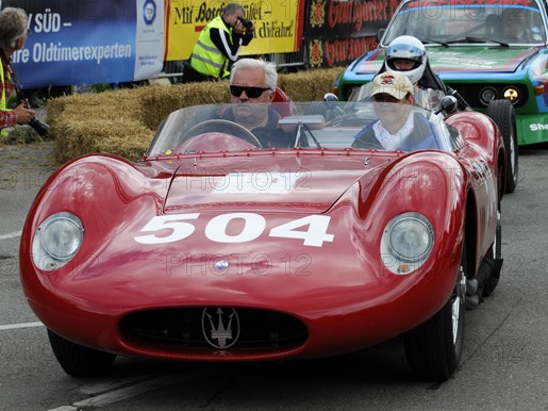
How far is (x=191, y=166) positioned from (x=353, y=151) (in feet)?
2.46

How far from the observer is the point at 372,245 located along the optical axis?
4.98 metres

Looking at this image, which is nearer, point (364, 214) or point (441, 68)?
point (364, 214)

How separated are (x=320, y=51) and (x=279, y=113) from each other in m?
14.3

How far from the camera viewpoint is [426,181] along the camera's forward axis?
5228mm

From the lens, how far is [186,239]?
5.02 m

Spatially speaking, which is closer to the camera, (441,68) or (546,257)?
(546,257)

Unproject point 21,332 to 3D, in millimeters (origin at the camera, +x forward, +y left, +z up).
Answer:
(6175, 1172, -591)

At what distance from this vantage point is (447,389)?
5.07m

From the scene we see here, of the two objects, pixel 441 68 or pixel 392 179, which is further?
pixel 441 68

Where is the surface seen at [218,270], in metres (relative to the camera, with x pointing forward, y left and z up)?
(4.79, 0.20, -0.24)

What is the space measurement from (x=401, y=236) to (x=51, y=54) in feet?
31.2

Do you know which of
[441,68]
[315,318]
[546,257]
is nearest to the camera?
[315,318]

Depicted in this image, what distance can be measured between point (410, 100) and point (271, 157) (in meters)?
1.48

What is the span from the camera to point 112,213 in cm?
531

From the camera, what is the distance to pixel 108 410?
4.83m

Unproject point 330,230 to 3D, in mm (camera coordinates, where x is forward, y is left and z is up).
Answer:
(5051, -214, -95)

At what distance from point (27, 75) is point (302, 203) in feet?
28.9

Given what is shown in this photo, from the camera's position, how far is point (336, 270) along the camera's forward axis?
15.9 feet

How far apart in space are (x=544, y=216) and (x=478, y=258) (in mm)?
3917

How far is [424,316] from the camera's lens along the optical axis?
4.86m

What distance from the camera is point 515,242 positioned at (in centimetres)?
855

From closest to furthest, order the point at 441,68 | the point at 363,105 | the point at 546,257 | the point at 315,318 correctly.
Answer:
the point at 315,318, the point at 363,105, the point at 546,257, the point at 441,68
